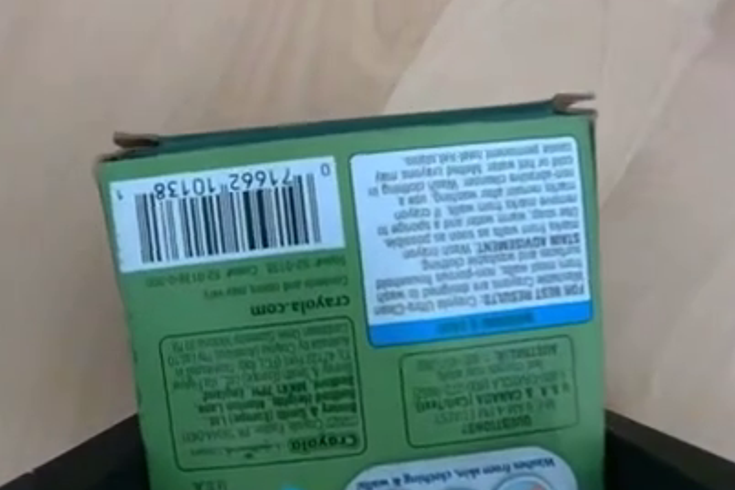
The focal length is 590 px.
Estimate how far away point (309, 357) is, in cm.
8.0
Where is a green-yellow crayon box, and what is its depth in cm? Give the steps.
Pixel: (353, 255)
Endpoints: (137, 392), (601, 369)
Size in pixels = √((601 − 137)² + (392 − 369)²) = 465 px
Real size ≈ 6.4 cm
Distance from the camera = focal length × real size / size in pixels = 590 × 6.4 / 465 = 8.1 cm
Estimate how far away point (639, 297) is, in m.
0.119
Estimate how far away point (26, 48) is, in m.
0.118
